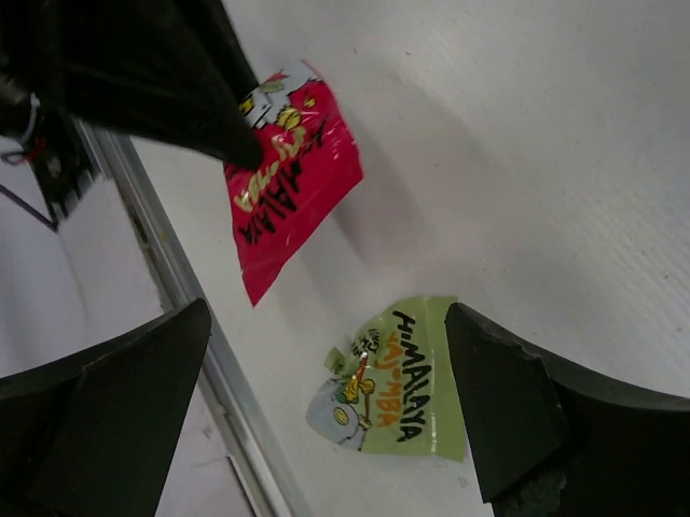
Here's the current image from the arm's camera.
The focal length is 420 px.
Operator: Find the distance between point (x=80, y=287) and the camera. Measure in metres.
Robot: 0.417 metres
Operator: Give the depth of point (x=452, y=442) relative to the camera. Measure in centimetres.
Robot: 22.8 centimetres
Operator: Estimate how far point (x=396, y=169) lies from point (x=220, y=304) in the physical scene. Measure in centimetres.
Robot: 16.7 centimetres
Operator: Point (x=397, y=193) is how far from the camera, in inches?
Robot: 9.9 inches
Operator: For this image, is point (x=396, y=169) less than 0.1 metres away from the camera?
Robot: no
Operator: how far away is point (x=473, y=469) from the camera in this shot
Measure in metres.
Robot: 0.226 metres
